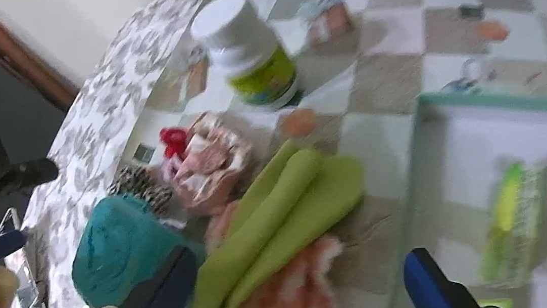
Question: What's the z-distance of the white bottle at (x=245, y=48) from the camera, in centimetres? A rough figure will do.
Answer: Estimated at 22 cm.

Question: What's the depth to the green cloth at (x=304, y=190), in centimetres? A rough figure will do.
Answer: The depth is 21 cm.

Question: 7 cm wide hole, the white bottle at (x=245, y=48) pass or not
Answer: Yes.

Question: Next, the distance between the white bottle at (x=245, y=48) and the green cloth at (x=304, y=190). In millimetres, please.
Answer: I'd say 112 mm.

